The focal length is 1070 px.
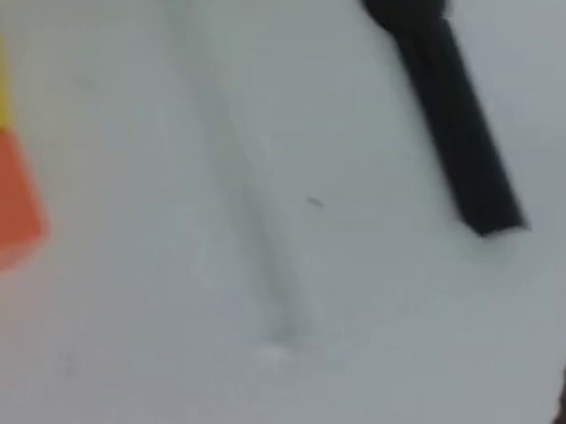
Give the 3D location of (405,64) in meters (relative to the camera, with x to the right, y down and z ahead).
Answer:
(0.050, -0.060, 0.435)

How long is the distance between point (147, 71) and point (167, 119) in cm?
2.0

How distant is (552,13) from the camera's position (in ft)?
1.565

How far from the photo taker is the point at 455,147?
1.397 ft

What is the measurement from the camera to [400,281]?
15.38 inches

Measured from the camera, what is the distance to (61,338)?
1.121 ft

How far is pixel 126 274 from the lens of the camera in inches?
14.08

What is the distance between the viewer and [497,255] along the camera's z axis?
410mm

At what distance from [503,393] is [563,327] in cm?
3.9

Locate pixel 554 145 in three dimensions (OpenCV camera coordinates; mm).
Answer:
(110, -27, 443)

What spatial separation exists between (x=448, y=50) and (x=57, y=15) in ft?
0.532

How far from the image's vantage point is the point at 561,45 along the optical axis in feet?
1.541

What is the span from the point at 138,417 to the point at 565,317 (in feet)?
0.547

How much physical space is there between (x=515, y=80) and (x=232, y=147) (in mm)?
135

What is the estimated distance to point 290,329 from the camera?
370 millimetres

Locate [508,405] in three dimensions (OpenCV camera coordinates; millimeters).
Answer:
(79, 68, 385)

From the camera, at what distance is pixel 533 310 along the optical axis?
0.405 m

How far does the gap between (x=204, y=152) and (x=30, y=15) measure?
0.080 m
